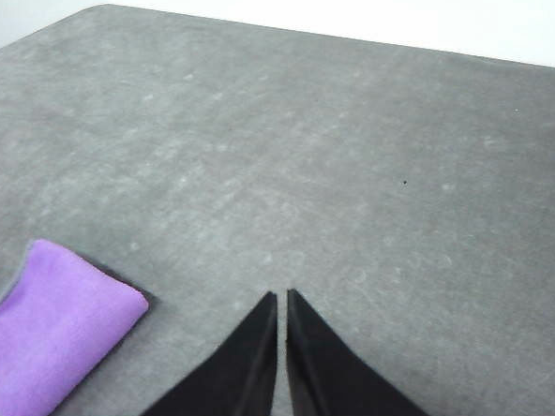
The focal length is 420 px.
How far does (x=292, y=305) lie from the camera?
0.114 meters

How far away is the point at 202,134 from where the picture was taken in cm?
53.0

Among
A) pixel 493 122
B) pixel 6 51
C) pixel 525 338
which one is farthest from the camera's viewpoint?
pixel 6 51

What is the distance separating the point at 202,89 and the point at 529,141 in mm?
421

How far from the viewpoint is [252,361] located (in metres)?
0.084

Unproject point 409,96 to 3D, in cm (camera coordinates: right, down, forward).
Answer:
(16.9, -14.4, 54.2)

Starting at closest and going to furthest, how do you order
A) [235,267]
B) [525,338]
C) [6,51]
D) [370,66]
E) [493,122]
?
1. [525,338]
2. [235,267]
3. [493,122]
4. [370,66]
5. [6,51]

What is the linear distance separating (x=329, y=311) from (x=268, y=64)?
439mm

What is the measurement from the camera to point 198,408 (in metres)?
0.070

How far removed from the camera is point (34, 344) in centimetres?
31.4

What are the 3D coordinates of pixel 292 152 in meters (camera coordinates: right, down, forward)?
(0.018, -0.064, 0.485)

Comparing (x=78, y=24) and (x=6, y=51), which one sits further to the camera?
(x=78, y=24)

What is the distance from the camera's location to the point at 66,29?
84.3 centimetres

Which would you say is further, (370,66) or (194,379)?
(370,66)

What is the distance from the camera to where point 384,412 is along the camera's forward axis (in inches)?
2.68

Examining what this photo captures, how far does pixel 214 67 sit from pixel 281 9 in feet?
0.566

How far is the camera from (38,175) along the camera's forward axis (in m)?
0.503

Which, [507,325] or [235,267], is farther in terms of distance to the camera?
[235,267]

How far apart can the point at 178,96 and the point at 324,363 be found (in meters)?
0.576

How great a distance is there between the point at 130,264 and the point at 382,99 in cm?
36.3

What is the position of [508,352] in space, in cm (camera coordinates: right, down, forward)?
(16.1, 10.1, 29.6)

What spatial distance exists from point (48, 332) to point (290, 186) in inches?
9.81

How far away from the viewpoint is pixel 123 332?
1.074 feet
